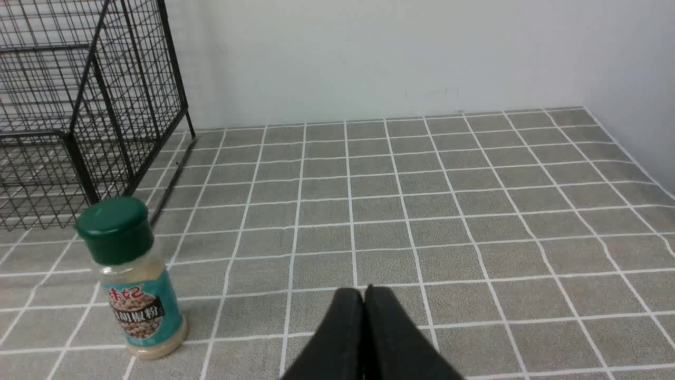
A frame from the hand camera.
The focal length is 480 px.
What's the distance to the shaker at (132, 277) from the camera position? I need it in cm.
26.6
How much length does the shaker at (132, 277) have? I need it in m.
0.104
